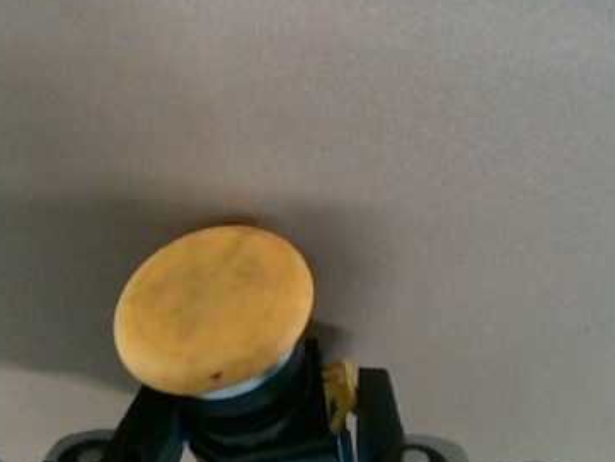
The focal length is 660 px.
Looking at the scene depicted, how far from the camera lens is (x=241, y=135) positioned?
0.422ft

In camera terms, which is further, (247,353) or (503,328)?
(503,328)

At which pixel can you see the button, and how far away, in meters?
[246,352], 0.119 meters

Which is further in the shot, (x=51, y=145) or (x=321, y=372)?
(x=321, y=372)

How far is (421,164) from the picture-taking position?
137 millimetres

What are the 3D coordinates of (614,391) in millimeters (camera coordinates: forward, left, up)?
(193, -88, -46)

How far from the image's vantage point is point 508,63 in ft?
0.408

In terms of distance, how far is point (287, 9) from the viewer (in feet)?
0.373

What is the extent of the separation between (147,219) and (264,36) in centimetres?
4.7

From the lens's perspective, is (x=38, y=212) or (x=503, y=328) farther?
(x=503, y=328)

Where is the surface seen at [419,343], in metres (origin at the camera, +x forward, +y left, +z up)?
(0.172, -0.029, -0.029)

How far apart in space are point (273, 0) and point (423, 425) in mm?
132

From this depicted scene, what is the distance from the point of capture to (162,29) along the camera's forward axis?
0.374 feet

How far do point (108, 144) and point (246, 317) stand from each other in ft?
0.141

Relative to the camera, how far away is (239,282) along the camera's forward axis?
12.6 centimetres

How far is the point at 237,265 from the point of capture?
12.9 cm

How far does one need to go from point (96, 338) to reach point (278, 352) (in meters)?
0.060

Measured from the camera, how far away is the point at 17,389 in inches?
6.65
